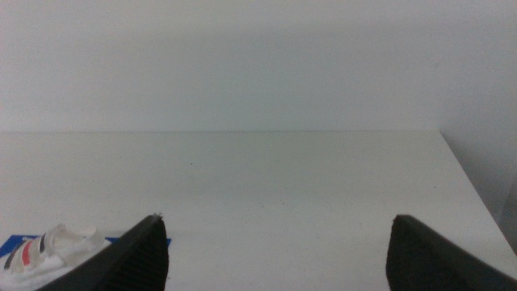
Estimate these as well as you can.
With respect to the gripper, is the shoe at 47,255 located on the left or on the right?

Left.

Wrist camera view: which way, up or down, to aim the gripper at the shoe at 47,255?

Down.

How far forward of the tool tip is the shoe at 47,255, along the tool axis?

218mm.

